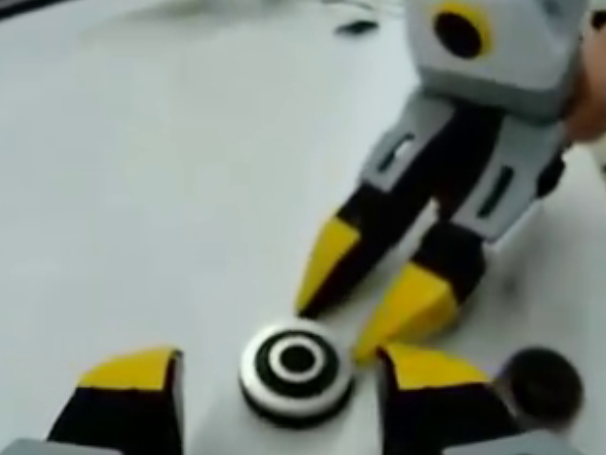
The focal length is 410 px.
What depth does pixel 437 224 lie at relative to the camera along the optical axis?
15.9cm

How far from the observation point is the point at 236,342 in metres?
0.172

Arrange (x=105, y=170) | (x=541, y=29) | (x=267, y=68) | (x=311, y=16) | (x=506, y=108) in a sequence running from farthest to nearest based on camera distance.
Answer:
(x=311, y=16) > (x=267, y=68) > (x=105, y=170) > (x=506, y=108) > (x=541, y=29)

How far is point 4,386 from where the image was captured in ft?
0.433

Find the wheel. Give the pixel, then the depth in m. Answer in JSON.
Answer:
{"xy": [298, 371], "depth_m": 0.143}

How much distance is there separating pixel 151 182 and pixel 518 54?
0.224 m

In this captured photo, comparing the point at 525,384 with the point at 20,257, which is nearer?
the point at 525,384

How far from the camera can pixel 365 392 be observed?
0.157 meters

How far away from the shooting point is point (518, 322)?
0.185 metres

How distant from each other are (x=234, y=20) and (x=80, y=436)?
27.76 inches

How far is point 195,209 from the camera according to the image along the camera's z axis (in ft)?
0.781

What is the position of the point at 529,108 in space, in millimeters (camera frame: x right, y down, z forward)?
(100, -47, 154)

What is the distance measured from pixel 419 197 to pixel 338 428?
113mm

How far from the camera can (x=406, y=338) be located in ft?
0.503

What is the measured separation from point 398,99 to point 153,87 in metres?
0.252

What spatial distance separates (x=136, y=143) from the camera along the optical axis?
0.956ft

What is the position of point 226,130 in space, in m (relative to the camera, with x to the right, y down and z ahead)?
(-0.061, -0.077, 0.318)

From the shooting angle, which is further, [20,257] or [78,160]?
[78,160]
